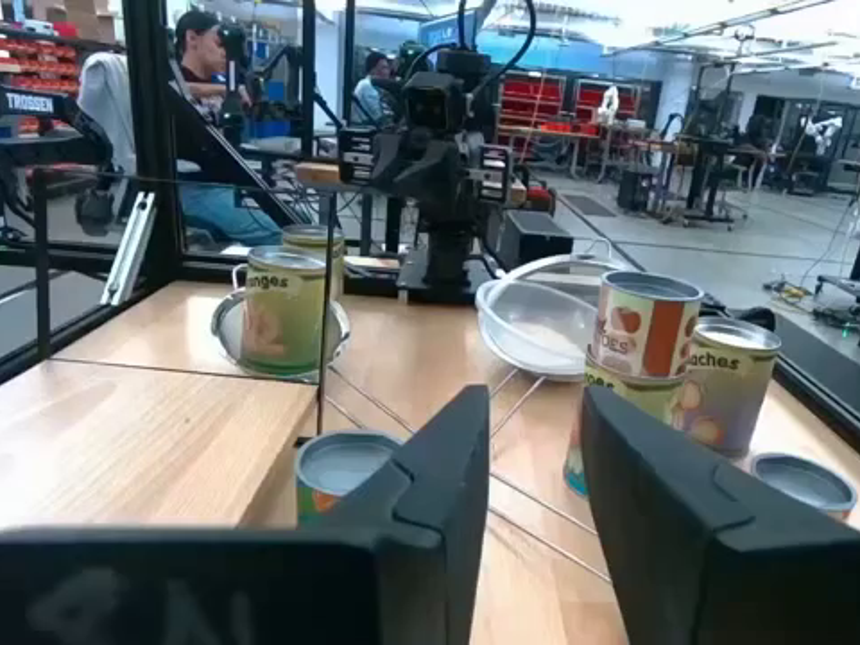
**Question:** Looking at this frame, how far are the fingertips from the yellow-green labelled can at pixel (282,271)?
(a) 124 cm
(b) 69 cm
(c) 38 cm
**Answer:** c

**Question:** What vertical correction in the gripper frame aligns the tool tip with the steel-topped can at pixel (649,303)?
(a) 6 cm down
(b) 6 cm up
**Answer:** a

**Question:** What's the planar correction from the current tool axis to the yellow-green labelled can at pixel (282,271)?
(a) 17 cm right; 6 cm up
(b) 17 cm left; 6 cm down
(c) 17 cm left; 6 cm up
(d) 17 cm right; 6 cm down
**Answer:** b

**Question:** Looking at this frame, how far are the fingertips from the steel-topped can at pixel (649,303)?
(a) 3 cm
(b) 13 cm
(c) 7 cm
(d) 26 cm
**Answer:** d

